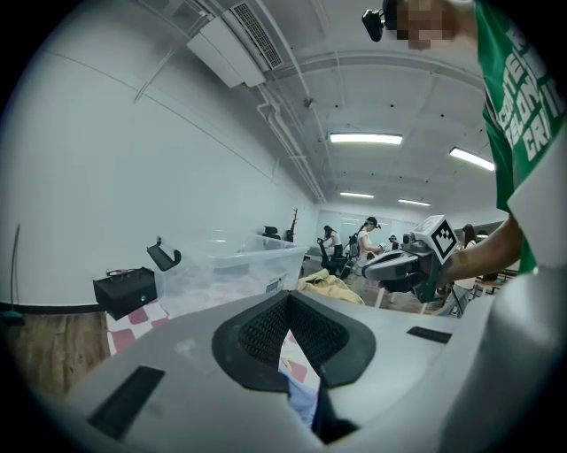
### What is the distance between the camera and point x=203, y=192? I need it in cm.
151.3cm.

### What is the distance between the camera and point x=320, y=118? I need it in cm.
234.5cm.

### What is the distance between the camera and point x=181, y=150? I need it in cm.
113.8cm.

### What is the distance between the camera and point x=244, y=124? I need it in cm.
184.8cm.

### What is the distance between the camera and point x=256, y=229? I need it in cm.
263.2cm.

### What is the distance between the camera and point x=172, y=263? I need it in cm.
23.4cm.

